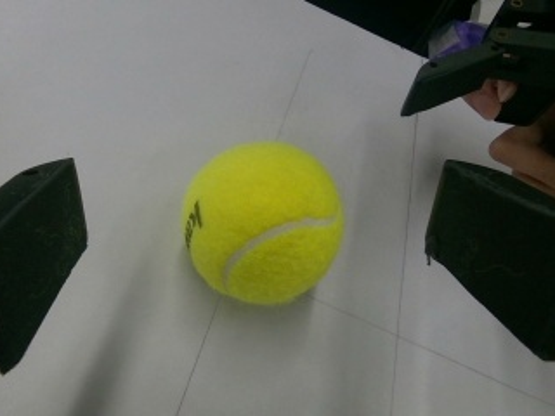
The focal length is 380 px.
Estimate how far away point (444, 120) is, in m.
0.30
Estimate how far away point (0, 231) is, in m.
0.06
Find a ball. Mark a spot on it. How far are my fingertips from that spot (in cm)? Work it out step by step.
Where the fingertips would meet: pixel (248, 191), depth ≈ 10.8 cm
Ball: pixel (264, 224), depth ≈ 12.9 cm
Ahead = object depth - fingertip depth = 12.9 - 10.8 = 2.1 cm
Right of the fingertips ≈ 0.6 cm
Down from the fingertips ≈ 1.0 cm
Straight-line distance = sqrt(ahead^2 + right^2 + down^2) = sqrt(2.1^2 + 0.6^2 + 1.0^2) = 2.4 cm
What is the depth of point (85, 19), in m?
0.24
